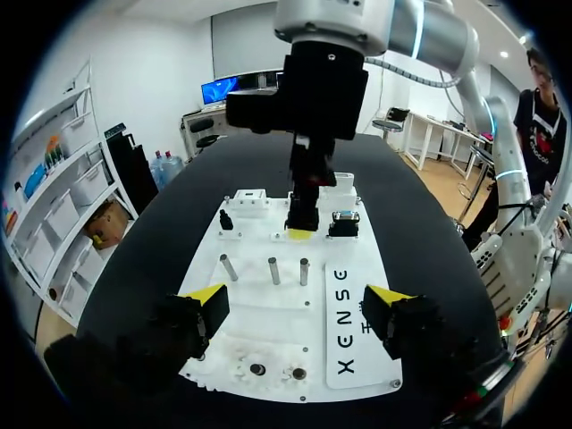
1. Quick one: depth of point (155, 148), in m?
1.708 m.
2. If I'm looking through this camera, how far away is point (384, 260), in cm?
22.4 cm.
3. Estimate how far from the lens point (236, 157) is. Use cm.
52.7 cm.
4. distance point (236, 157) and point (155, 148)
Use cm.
202.2 cm.
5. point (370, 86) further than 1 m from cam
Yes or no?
Yes.
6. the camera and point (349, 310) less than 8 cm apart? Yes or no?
No.
